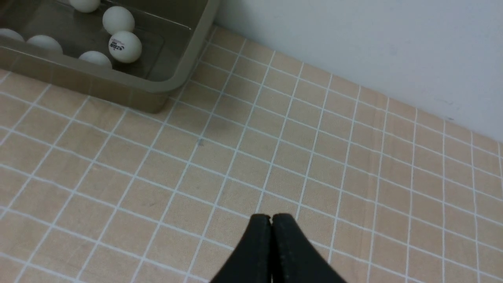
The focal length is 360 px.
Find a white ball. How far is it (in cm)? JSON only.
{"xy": [118, 17], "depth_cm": 46.2}
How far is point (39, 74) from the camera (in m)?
0.41
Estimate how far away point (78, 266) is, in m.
0.34
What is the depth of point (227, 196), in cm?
41.3
